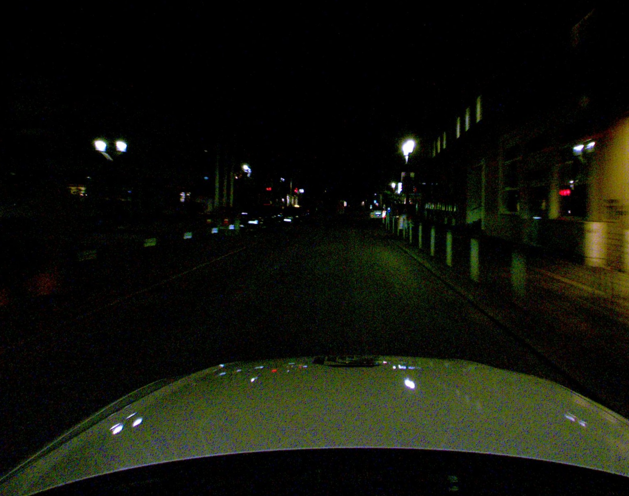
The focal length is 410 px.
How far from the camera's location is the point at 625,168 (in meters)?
8.31

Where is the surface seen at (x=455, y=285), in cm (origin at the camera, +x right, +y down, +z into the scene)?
(265, 67, 748)

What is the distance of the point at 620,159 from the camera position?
27.9 ft

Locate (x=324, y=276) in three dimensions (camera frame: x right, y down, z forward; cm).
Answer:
(26, 57, 882)

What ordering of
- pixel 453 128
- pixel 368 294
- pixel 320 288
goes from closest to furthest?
pixel 368 294
pixel 320 288
pixel 453 128

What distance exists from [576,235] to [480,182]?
13.5 m

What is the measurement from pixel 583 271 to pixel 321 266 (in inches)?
235

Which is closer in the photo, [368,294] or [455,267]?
[368,294]

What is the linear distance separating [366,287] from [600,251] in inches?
243

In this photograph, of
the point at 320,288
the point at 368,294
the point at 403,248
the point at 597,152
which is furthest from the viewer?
the point at 403,248

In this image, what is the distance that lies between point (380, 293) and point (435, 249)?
7.25 meters

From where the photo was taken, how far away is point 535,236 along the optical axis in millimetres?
13994

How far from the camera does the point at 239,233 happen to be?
65.7ft

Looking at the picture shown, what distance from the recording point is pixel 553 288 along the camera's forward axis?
23.0 feet

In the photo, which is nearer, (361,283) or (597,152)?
(361,283)

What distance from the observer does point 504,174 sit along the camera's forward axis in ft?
55.1

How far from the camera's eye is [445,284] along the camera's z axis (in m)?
7.69

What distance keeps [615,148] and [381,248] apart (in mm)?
7684

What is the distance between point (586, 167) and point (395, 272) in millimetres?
6160

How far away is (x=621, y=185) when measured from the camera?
8526 millimetres

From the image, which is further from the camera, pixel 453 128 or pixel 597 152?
pixel 453 128

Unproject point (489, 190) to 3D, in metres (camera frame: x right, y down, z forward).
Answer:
(8.42, -2.72, 18.58)

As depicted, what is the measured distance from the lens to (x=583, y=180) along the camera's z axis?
10393mm
